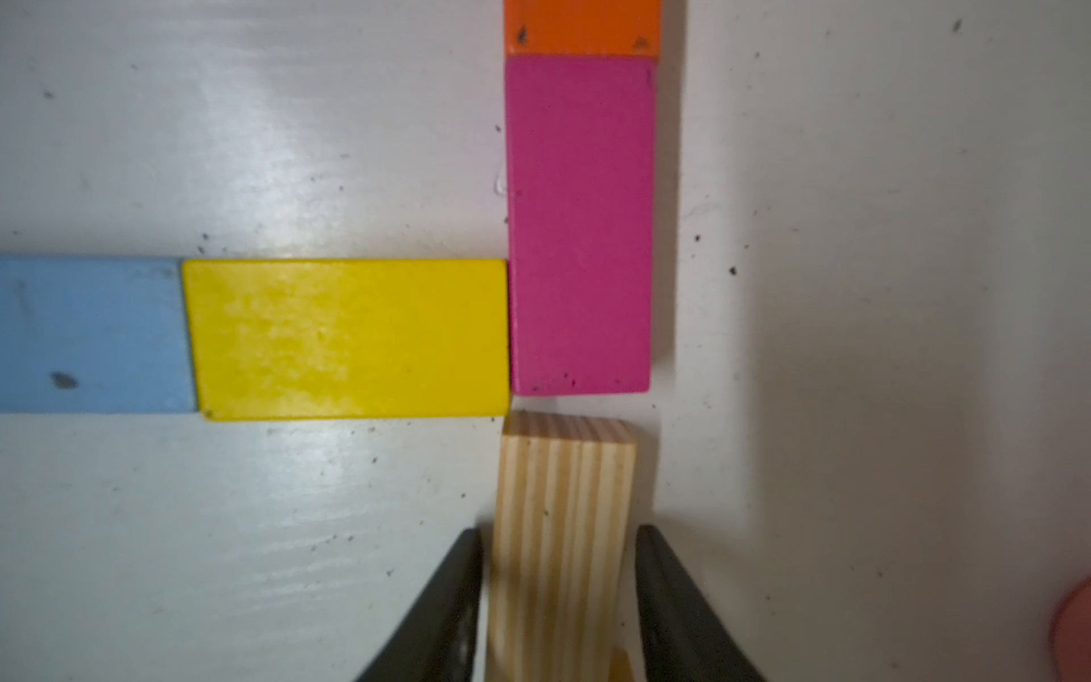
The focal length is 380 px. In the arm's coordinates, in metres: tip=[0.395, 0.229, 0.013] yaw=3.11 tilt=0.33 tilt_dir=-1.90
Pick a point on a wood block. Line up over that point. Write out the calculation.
Wood block: pixel (562, 473)
Spot straight below the gripper: (557, 551)
Gap right in the image ~ 0.001 m
Gap up in the image ~ 0.023 m
Image right, in the arm's axes = (cos(yaw), sin(yaw)) = (cos(3.11), sin(3.11)) = (-1.000, 0.032)
Image up, in the arm's axes = (-sin(yaw), cos(yaw)) = (-0.032, -1.000)
Move = gap right * image right + gap up * image up = 0.001 * (-1.000, 0.032) + 0.023 * (-0.032, -1.000) = (-0.002, -0.023) m
New position = tip + move = (0.395, 0.229) + (-0.002, -0.023) = (0.393, 0.206) m
Distance to move = sqrt((-0.002)**2 + (-0.023)**2) = 0.023 m
Lined up before moving (within 0.02 m)? 0.023 >= 0.02, so no
